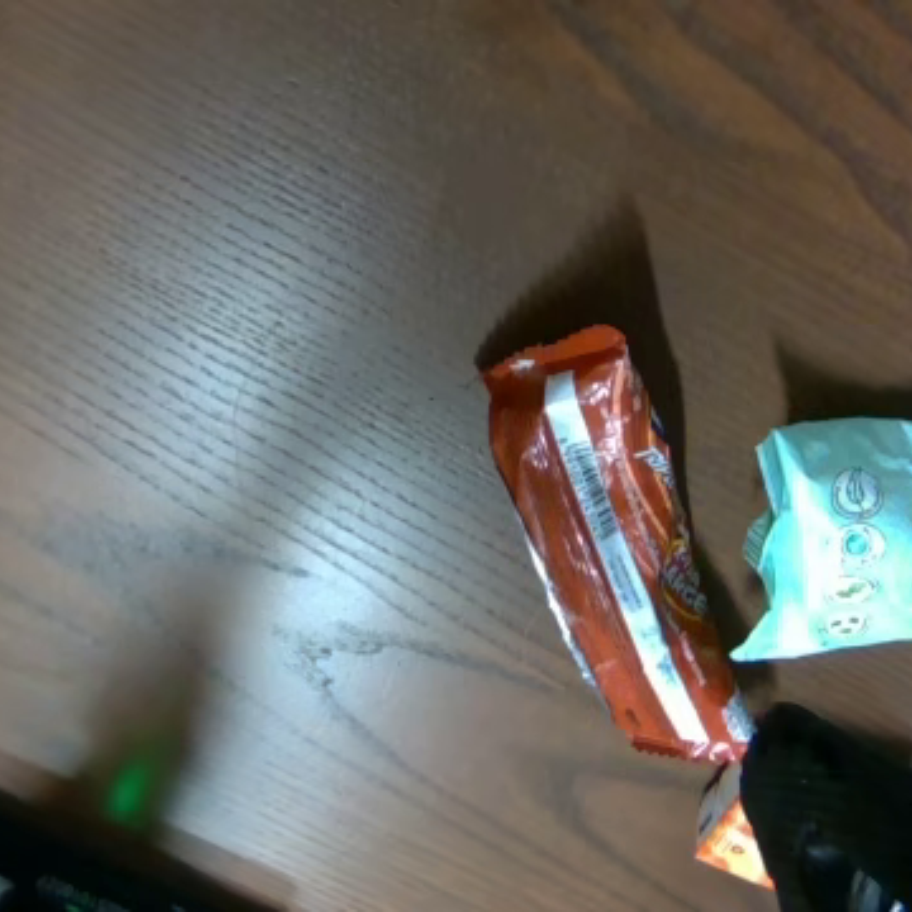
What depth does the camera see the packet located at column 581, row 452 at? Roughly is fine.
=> 24 centimetres.
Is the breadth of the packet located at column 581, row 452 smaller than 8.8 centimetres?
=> Yes.
